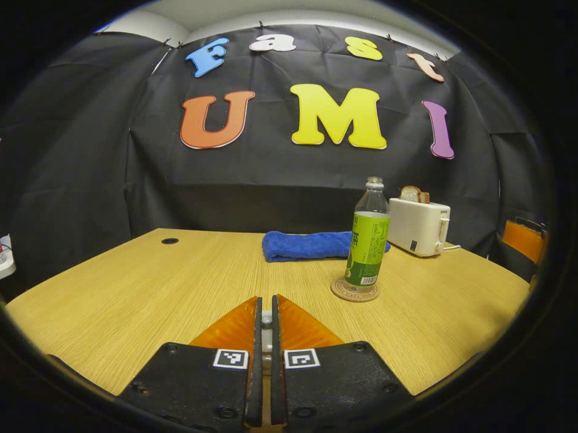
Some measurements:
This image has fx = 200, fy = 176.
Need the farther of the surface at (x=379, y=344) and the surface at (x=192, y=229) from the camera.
the surface at (x=192, y=229)
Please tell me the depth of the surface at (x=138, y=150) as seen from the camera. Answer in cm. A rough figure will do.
60 centimeters
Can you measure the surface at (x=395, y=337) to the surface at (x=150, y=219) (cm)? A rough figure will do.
88 centimeters
